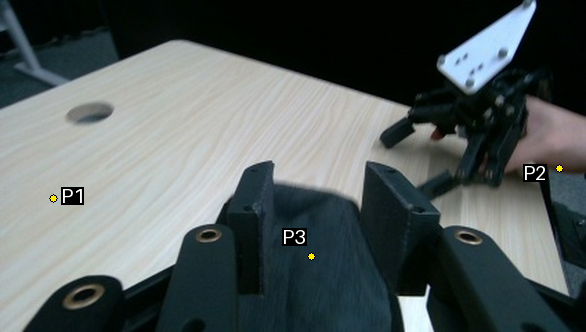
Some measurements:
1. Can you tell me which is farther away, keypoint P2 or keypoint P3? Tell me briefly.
Looks like keypoint P2.
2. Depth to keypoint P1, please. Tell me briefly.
Looks like 26.5 cm.
